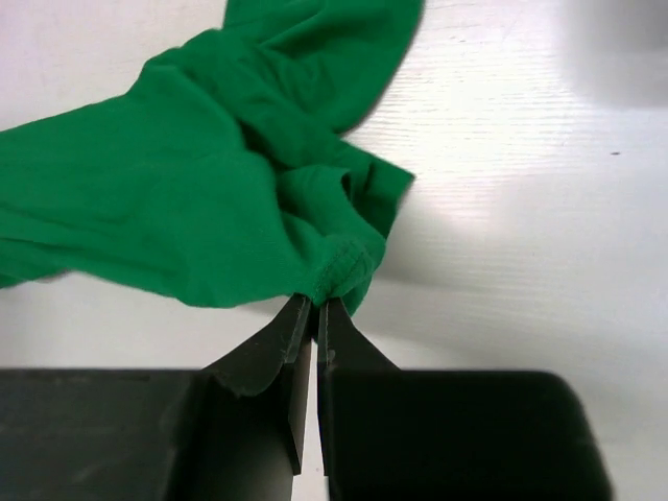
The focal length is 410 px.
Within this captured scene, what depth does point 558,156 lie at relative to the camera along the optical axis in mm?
252

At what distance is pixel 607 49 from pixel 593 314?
159 millimetres

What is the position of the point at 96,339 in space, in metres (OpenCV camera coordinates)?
(-0.259, 0.090, 0.440)

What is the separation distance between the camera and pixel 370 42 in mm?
280

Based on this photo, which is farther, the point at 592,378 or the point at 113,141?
the point at 113,141

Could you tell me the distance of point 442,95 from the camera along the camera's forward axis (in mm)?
278

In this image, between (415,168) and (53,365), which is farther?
(53,365)

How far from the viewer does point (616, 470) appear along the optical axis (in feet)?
0.83

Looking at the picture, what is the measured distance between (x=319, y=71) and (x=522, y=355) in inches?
9.37

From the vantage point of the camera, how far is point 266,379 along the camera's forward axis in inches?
2.89

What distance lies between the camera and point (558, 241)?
0.26 meters

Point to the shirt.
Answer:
(189,199)

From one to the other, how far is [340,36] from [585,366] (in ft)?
0.89

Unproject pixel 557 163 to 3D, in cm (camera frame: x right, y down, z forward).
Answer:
(13.9, -5.8, 25.3)

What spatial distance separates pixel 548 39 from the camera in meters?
0.25

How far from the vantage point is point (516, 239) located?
26.6 centimetres

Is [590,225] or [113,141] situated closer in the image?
[590,225]

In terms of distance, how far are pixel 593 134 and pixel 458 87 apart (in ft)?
0.29
